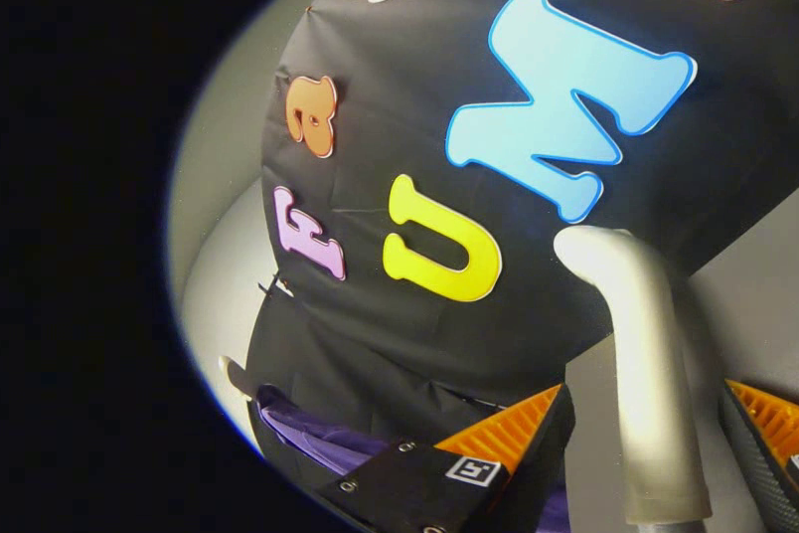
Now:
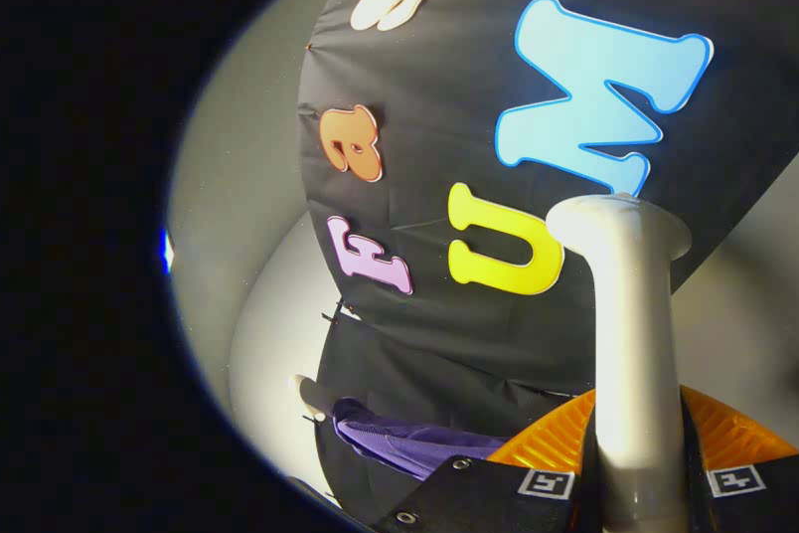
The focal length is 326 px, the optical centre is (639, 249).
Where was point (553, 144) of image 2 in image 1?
[504, 150]
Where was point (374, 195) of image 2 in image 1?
[321, 172]
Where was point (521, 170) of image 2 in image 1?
[468, 172]
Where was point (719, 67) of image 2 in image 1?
[699, 92]
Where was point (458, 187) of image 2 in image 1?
[402, 179]
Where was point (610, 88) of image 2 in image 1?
[576, 98]
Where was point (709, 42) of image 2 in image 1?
[693, 63]
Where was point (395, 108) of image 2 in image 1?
[358, 86]
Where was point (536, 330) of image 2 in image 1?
[465, 338]
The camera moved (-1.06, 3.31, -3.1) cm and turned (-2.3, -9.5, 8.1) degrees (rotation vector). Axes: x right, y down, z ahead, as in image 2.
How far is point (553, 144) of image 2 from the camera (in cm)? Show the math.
In image 1: (504, 150)
Lens distortion: too large to triangulate
Depth ≈ 51.7 cm
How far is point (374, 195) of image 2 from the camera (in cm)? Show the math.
In image 1: (321, 172)
Lens distortion: too large to triangulate
Depth ≈ 60.3 cm
